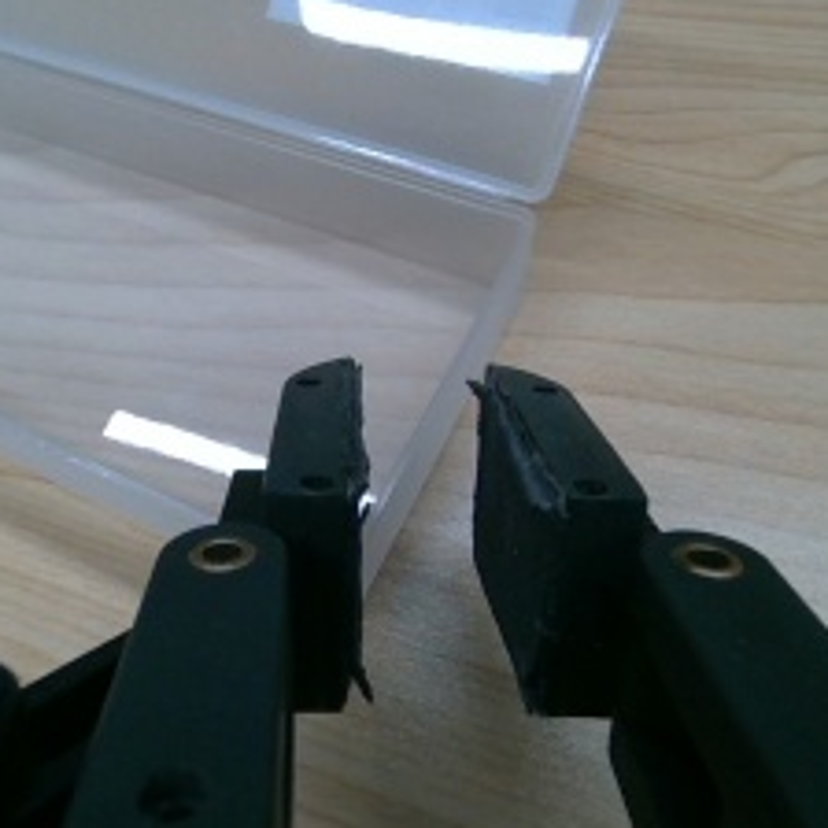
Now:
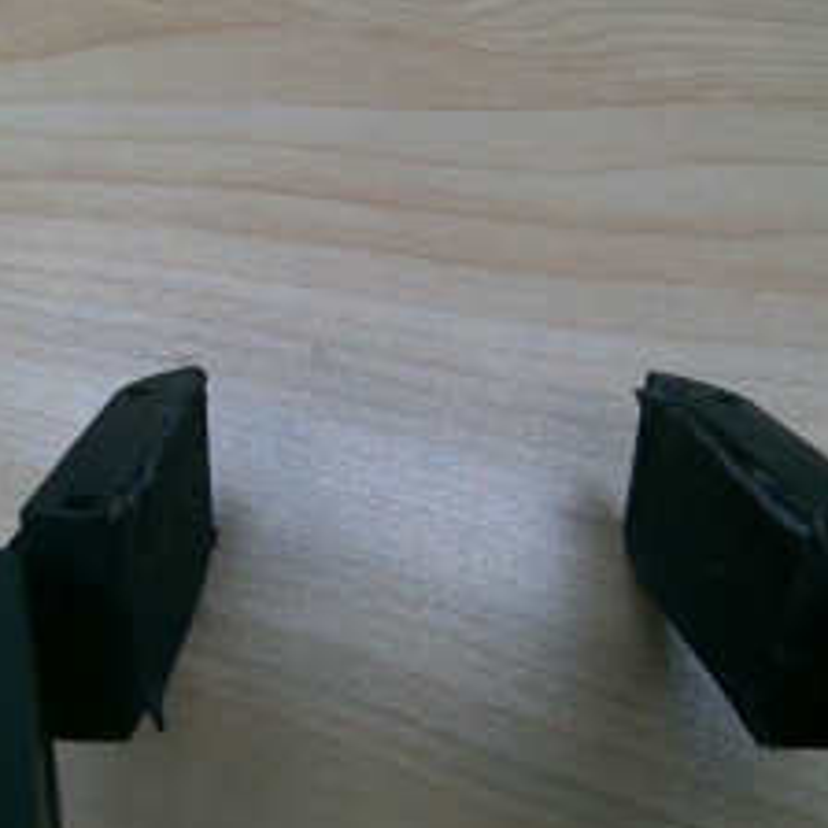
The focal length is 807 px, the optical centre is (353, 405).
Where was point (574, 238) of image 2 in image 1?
out of view
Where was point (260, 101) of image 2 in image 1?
[581, 292]
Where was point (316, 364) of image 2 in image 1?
hidden
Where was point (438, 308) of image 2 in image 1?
[815, 536]
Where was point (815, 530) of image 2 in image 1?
on the gripper
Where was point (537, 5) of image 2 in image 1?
out of view
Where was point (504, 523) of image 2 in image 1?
out of view
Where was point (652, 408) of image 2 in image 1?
on the gripper
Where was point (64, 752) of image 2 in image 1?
on the gripper
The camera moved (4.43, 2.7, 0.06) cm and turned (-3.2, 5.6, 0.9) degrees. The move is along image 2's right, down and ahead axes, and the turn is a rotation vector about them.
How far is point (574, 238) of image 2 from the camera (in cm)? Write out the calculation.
Same point in image 1: out of view, so can't triangulate
Depth by eye ~ 13.3 cm
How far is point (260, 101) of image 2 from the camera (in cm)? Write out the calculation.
Same point in image 1: (581, 292)
Lens distortion: small
Without the rotation = (581, 292) rotated by (3.2, -5.6, -0.9) degrees = (497, 246)
Disparity in x = 497 - 260 = 237 px
Pixels from centre = 497 - 353 = 144 px
Depth = (focal length * move right - pixels from centre * move ahead) / disparity = (807 * 4.43 - 144 * 0.06) / 237 = (3575.01 - 8.64) / 237 = 3566.37 / 237 = 15.0 cm
